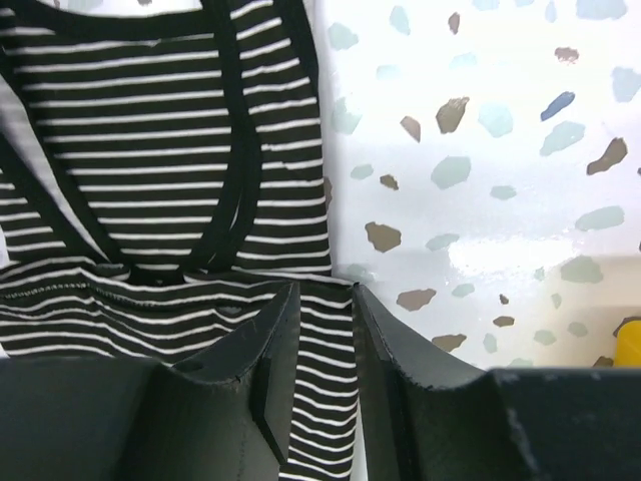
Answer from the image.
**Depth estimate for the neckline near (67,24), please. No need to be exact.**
21 cm.

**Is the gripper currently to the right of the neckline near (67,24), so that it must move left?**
yes

